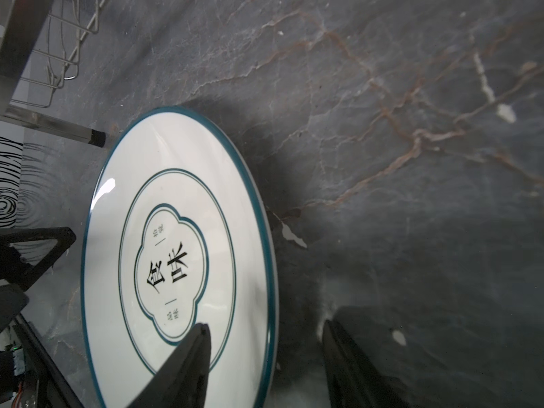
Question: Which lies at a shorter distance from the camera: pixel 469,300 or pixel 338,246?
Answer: pixel 469,300

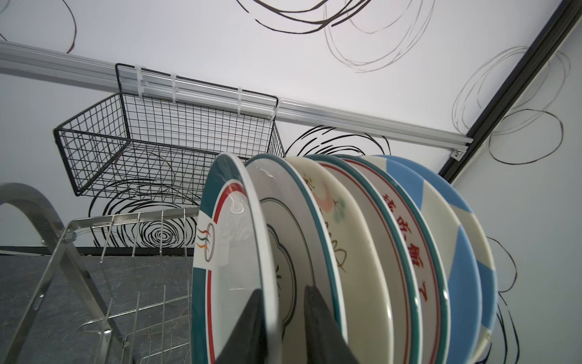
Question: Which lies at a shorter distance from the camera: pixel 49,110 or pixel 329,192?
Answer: pixel 329,192

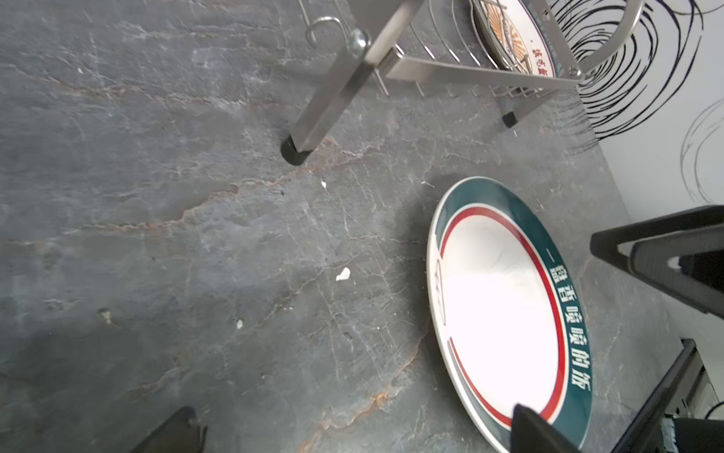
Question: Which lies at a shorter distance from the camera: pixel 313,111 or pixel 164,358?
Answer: pixel 164,358

